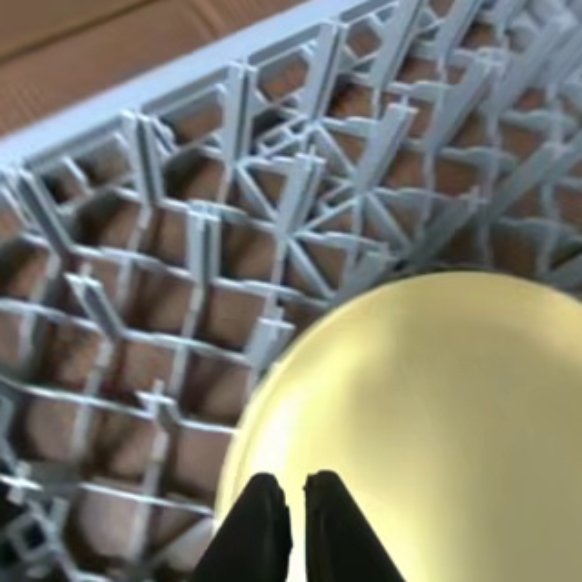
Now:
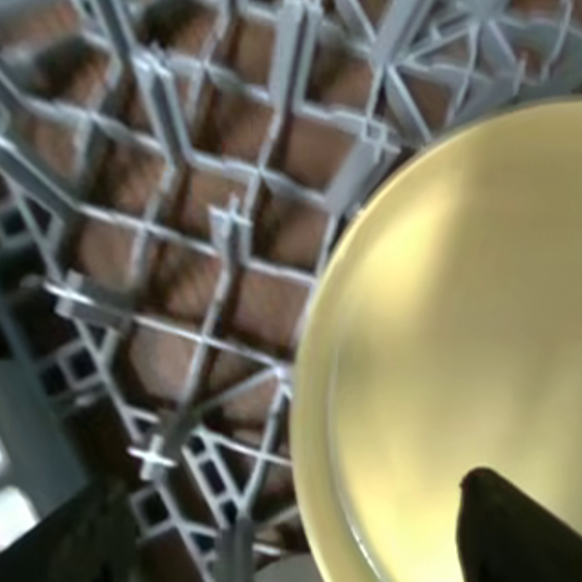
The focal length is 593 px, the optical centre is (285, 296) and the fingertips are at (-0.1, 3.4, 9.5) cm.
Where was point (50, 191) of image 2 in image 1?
out of view
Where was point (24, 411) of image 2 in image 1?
out of view
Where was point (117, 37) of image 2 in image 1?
[53, 238]
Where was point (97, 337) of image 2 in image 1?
[46, 508]
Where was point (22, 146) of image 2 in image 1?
out of view
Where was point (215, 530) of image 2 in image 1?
out of view
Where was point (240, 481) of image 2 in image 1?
out of view
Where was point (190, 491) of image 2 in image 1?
out of view
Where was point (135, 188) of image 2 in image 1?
[76, 363]
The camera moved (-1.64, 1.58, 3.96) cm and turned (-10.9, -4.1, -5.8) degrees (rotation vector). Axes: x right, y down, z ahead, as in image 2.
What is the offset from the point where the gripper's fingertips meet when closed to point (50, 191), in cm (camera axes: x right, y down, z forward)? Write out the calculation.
In image 1: out of view, so can't triangulate
Depth ≈ 22.7 cm
Right of the camera = (x − centre x) × depth / focal length = (50 − 285) × 22.7 / 593 = -9.0 cm
Down from the camera = (y − centre y) × depth / focal length = (191 − 296) × 22.7 / 593 = -4.0 cm
From the fingertips = (right, down, depth) − fingertips = (-9.0, -4.0, 22.7) − (-0.1, 3.4, 9.5) = (-8.9, -7.4, 13.2) cm
Is that point where the fingertips would close? no
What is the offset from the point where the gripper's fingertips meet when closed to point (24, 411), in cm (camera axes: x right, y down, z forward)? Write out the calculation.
In image 1: out of view, so can't triangulate
Depth ≈ 21.7 cm
Right of the camera = (x − centre x) × depth / focal length = (24 − 285) × 21.7 / 593 = -9.6 cm
Down from the camera = (y − centre y) × depth / focal length = (411 − 296) × 21.7 / 593 = 4.2 cm
From the fingertips = (right, down, depth) − fingertips = (-9.6, 4.2, 21.7) − (-0.1, 3.4, 9.5) = (-9.5, 0.8, 12.2) cm
Is that point where the fingertips would close? no
